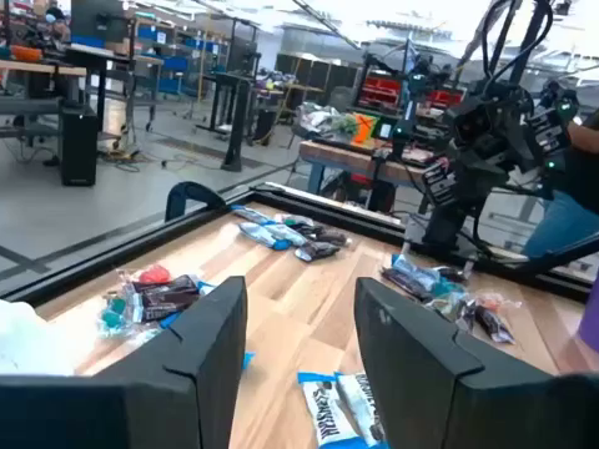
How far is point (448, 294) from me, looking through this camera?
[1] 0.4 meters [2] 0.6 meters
[2] 0.6 meters
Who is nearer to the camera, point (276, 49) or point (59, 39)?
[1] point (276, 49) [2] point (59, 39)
[2] point (59, 39)
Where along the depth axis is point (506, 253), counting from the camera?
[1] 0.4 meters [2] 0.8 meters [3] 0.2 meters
[2] 0.8 meters
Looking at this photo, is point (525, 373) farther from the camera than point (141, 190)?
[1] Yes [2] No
[2] No
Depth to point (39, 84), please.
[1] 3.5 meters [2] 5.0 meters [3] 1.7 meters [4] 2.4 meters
[1] 3.5 meters
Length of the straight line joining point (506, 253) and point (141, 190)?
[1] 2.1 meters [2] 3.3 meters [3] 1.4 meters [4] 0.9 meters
[2] 3.3 meters
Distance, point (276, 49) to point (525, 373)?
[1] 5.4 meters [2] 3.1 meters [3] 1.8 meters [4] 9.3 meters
[1] 5.4 meters
